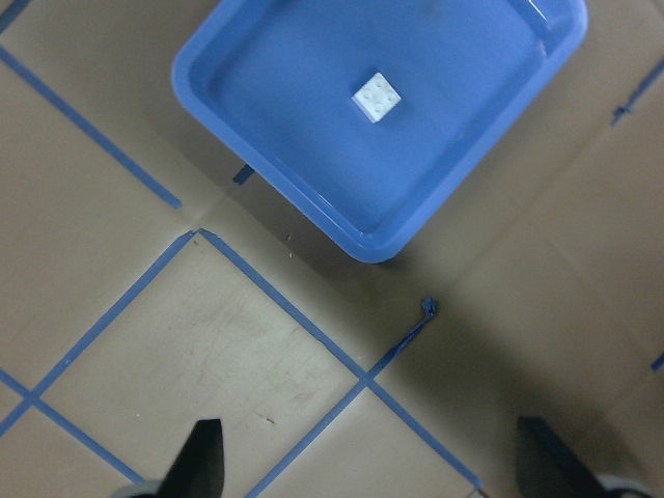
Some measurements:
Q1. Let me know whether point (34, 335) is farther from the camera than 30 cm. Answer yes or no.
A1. yes

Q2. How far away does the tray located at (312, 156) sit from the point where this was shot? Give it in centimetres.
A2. ~47.5 cm

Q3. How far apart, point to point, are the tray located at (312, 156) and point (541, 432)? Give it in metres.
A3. ~0.380 m

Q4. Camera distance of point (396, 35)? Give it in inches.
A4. ~18.4 in

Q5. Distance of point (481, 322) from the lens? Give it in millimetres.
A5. ~527 mm

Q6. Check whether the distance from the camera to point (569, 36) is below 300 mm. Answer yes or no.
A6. no

